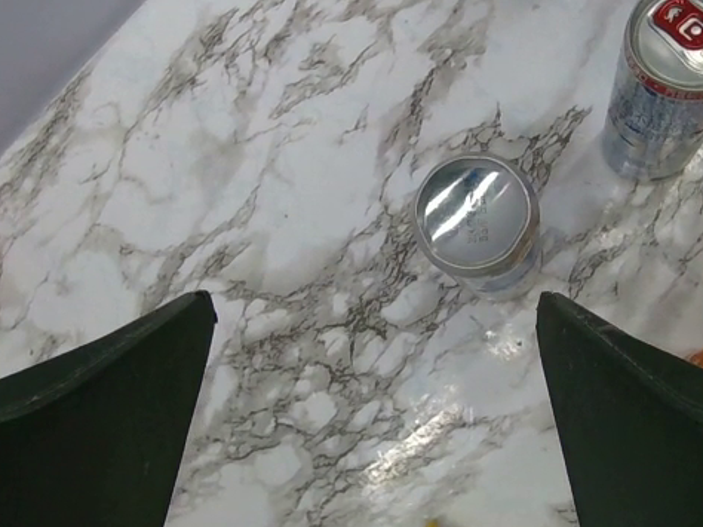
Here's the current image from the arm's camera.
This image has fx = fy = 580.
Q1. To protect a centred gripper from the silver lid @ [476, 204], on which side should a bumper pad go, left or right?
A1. right

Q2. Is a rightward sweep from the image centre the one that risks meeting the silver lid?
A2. yes

